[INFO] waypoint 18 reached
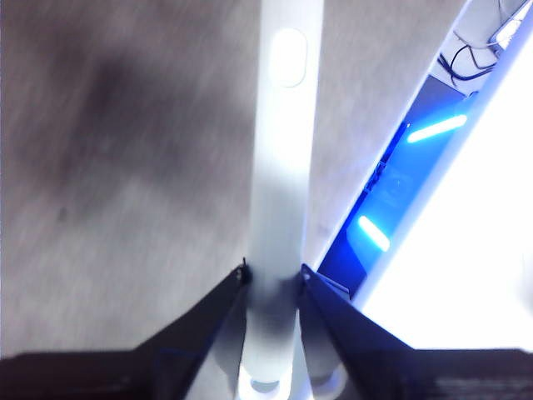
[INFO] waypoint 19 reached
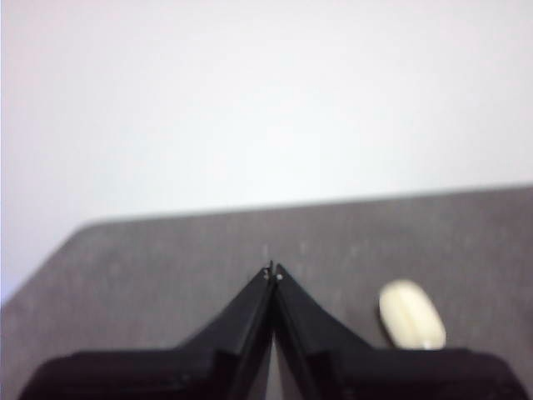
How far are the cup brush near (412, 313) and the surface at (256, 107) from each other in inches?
Going straight from the cup brush near (412, 313) to the surface at (256, 107) covers 18.3 in.

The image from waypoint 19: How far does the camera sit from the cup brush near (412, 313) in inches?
From the lens, the cup brush near (412, 313) is about 15.1 in away.

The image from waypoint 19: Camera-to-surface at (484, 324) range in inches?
The surface at (484, 324) lies at roughly 16.9 in from the camera.

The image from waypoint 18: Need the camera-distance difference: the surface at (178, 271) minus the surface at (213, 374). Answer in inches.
The depth gap between the surface at (213, 374) and the farther surface at (178, 271) is 5.9 in.

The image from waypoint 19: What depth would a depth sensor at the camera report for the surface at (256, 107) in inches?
The distance between the lens and the surface at (256, 107) is 27.7 in.

